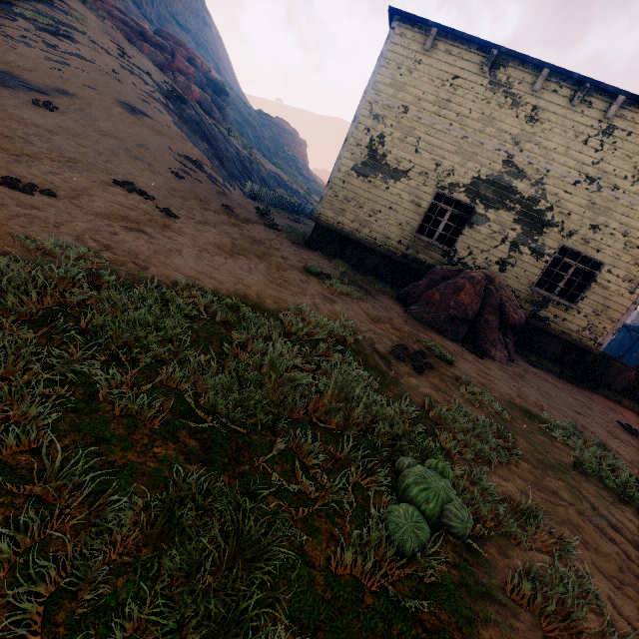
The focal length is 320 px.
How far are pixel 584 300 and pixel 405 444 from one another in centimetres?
1046

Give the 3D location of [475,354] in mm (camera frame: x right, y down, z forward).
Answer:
(3383, 767, 6918)

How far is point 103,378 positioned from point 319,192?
60555mm

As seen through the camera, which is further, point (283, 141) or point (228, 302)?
point (283, 141)

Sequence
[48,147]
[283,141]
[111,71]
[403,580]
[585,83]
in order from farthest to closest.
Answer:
[283,141] > [111,71] > [585,83] > [48,147] > [403,580]

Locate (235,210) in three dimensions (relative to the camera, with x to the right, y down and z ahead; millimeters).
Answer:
(-3224, -4178, 12211)

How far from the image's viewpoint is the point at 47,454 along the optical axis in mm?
1335

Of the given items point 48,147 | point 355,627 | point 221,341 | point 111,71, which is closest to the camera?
point 355,627

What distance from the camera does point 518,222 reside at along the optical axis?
9.67 meters

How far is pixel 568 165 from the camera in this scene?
9062mm

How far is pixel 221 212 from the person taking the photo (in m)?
10.2

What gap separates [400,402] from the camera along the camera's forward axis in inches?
129

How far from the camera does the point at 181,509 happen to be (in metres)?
1.34

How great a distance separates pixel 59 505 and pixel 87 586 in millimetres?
318

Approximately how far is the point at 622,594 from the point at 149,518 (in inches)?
117

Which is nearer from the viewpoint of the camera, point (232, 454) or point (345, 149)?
point (232, 454)

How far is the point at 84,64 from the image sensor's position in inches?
531

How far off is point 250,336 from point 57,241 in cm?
207

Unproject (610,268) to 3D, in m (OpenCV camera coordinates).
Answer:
(8.51, -1.50, 9.34)

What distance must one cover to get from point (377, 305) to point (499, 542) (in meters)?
5.54

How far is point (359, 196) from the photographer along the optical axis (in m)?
10.7

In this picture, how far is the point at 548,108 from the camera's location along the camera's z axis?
891 cm
